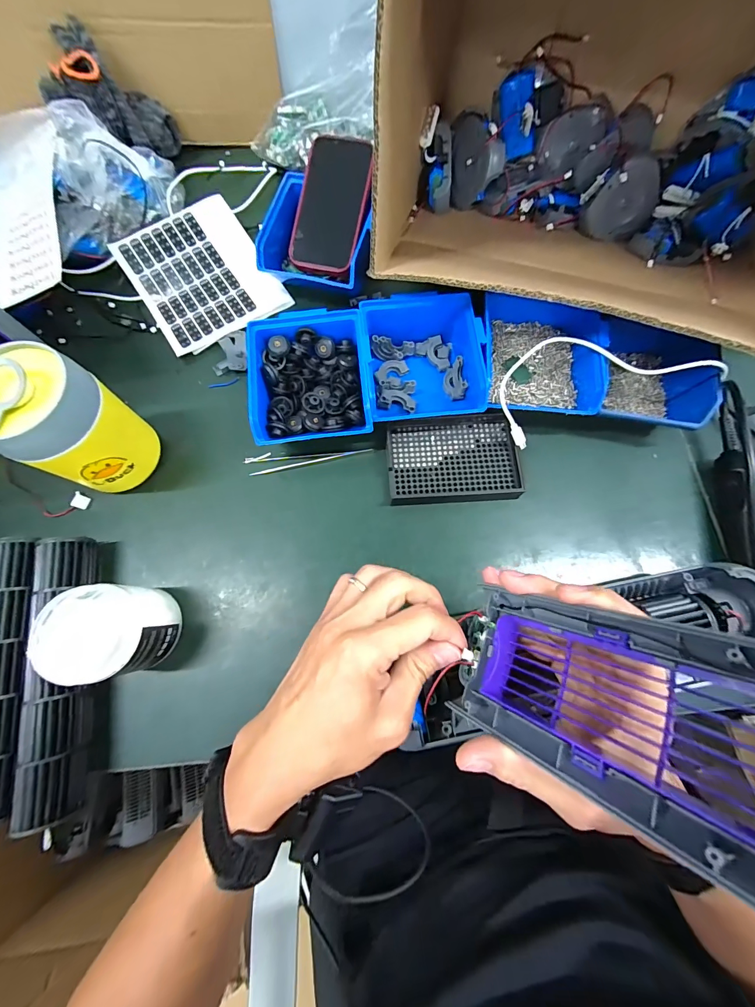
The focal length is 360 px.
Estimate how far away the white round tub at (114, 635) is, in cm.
30.8
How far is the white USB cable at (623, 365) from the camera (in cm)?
34.3
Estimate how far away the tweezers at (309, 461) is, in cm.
38.4
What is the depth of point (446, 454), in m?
0.369
